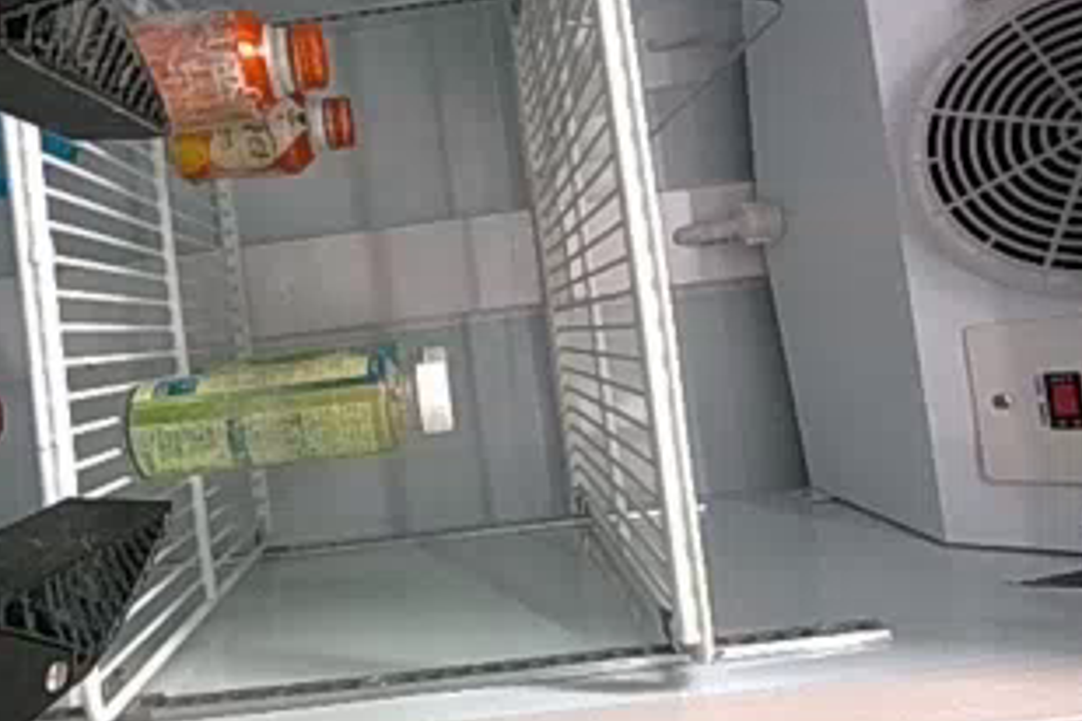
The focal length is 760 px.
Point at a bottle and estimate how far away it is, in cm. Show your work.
Location: (232, 64)
Edge pixels: (227, 11), (241, 122)
Apparent span = √((241 − 227)² + (122 − 11)²) = 112 px
True span ≈ 6.0 cm
Depth = focal length × true span / apparent span = 760 × 6.0 / 112 = 40.7 cm
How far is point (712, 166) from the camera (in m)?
0.679
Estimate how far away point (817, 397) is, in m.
0.607
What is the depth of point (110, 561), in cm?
14.4
